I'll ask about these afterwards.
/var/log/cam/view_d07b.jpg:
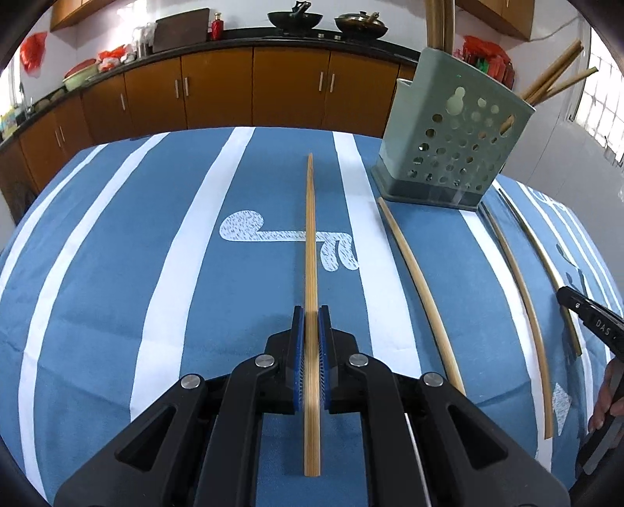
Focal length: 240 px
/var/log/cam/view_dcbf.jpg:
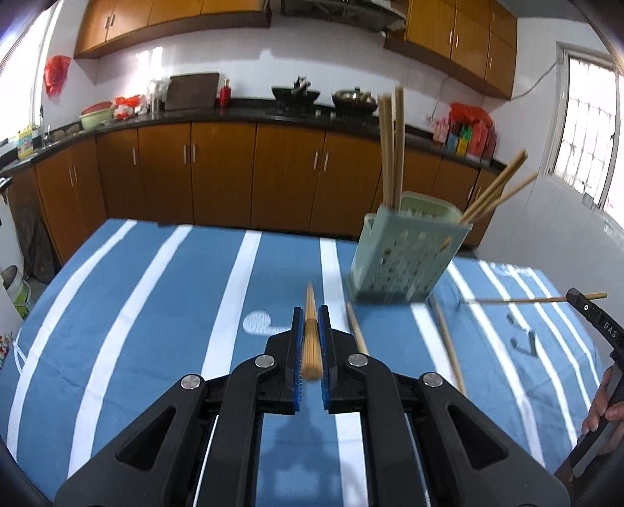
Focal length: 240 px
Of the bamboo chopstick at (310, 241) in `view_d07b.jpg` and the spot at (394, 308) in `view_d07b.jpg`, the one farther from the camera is the bamboo chopstick at (310, 241) in `view_d07b.jpg`.
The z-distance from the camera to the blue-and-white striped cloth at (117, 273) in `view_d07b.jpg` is 13 cm.
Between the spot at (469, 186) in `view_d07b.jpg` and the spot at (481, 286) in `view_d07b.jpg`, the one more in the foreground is the spot at (481, 286) in `view_d07b.jpg`.
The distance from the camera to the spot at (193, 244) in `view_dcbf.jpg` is 36 cm.
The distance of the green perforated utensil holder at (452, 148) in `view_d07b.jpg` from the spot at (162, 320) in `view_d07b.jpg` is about 25 cm.
